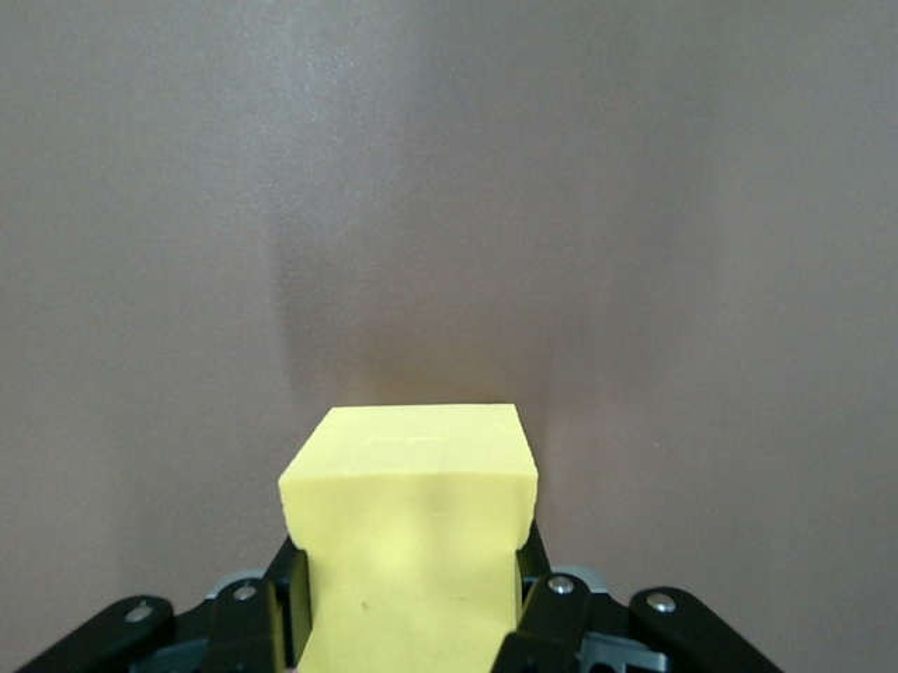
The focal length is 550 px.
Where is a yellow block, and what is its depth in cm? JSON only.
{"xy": [410, 501], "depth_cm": 12.6}
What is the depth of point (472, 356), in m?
0.186
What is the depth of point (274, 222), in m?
0.178
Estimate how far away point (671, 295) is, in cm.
18.4
